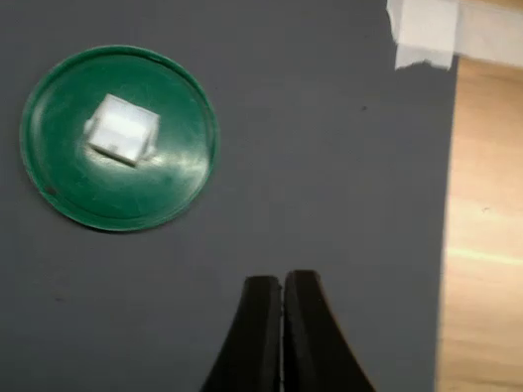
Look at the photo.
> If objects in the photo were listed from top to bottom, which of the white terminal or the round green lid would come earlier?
the white terminal
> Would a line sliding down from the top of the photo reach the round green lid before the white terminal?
no
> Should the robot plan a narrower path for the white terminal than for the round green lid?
yes
